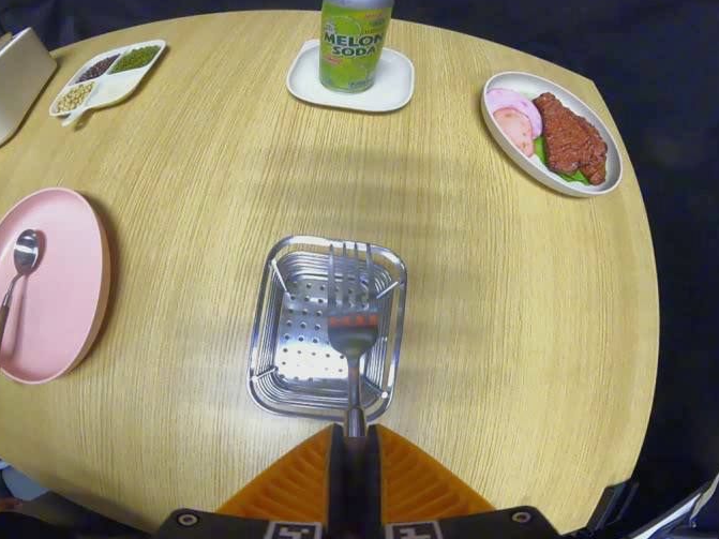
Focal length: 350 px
Looking through the camera, pixel (474, 41) is about 0.40 m away.
The depth of the pink plate at pixel (64, 316) is 0.24 m.
Along the camera's viewing axis, the wooden tabletop at pixel (520, 338) is 0.28 m out.
Pixel (332, 212) is at a depth of 0.30 m.
The z-distance from the camera to pixel (619, 138) is 0.38 m.
In this image, the depth of pixel (300, 101) is roughly 0.33 m.
From where the picture was taken, pixel (452, 412) is about 0.26 m away.
The z-distance from the camera to pixel (424, 285) is 0.29 m.
